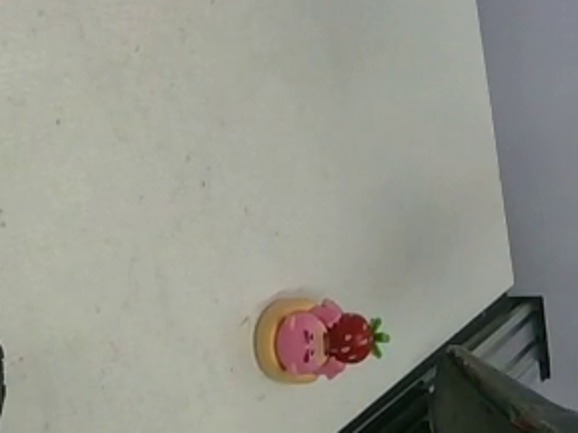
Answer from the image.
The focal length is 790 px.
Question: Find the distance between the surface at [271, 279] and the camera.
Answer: About 0.488 m.

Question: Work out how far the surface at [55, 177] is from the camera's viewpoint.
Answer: About 0.359 m.

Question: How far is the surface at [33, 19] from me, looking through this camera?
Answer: About 0.355 m.

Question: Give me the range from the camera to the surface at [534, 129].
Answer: About 0.816 m.

